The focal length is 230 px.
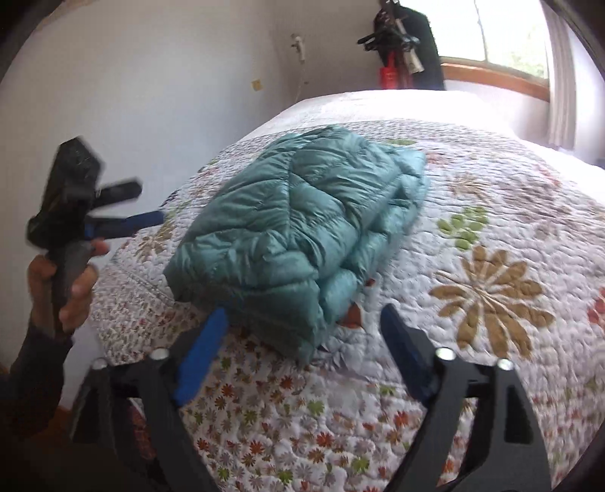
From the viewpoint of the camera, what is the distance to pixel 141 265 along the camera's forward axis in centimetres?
38.6

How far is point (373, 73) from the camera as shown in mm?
1446

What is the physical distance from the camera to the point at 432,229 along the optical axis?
0.251 meters

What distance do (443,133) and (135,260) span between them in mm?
773

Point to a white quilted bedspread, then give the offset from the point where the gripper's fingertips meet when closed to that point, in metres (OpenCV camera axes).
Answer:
(492, 235), offset (0.227, -0.051, 0.086)

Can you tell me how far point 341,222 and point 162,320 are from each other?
0.885ft

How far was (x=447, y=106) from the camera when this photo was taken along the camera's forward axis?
614 millimetres

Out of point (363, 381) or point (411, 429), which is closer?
point (411, 429)

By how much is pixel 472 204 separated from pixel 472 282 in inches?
5.41

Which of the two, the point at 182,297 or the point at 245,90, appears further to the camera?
the point at 245,90

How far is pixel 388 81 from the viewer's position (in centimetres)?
131.1

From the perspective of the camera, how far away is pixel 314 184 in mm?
188

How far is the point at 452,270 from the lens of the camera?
0.204 meters

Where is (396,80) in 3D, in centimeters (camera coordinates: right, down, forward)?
(67.9, -122.7, 129.1)

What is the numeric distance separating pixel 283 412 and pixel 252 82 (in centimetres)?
190.4

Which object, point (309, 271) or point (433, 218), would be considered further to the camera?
point (433, 218)

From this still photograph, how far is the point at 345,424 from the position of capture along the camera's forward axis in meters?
0.136

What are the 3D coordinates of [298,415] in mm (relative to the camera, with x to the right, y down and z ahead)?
(-5, 135, 150)
